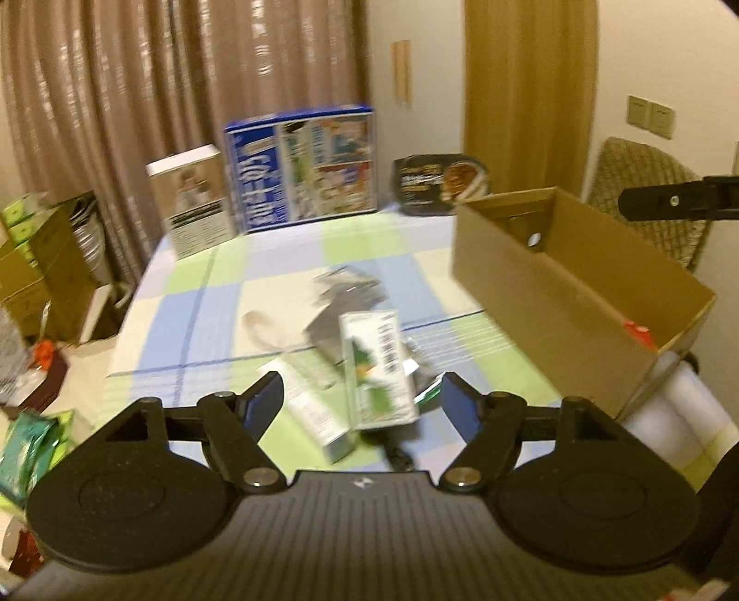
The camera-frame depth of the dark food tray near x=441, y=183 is 26.4 inches.
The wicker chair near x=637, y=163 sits 26.5 inches from the camera.
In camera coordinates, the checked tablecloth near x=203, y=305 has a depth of 19.6 inches.
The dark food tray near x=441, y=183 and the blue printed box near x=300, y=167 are 11.2 inches apart.
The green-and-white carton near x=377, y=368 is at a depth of 12.2 inches.
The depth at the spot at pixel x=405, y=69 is 37.7 inches.
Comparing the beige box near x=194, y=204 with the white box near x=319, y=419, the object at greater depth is the beige box.
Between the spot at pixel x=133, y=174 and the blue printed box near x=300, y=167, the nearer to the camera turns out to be the blue printed box near x=300, y=167.
